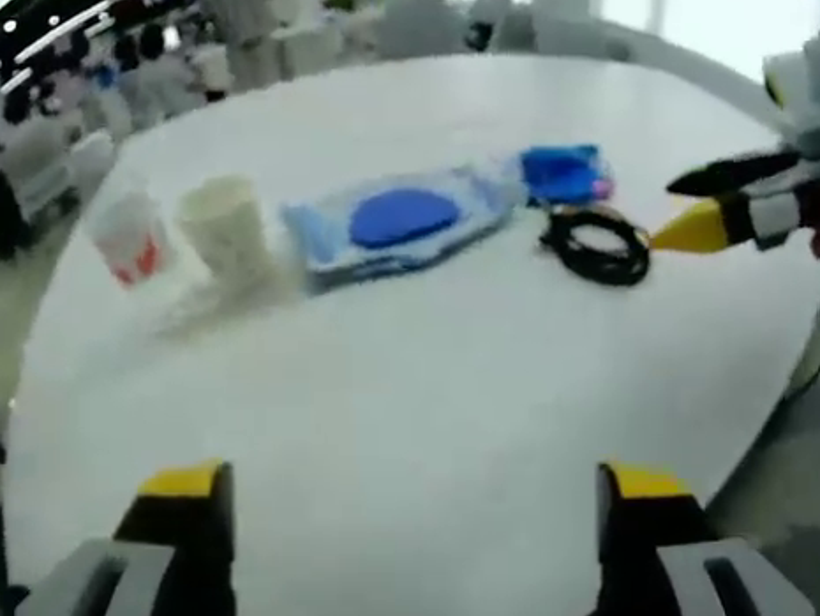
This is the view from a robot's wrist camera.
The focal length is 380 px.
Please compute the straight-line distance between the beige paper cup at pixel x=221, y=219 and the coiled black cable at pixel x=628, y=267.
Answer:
approximately 13 inches
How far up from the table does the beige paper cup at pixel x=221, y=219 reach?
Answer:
approximately 3 inches
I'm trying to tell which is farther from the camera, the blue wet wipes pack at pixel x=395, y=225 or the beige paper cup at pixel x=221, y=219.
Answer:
the blue wet wipes pack
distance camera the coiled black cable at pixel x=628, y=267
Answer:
approximately 12 inches
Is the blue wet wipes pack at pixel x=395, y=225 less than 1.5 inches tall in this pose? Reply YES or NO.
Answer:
YES
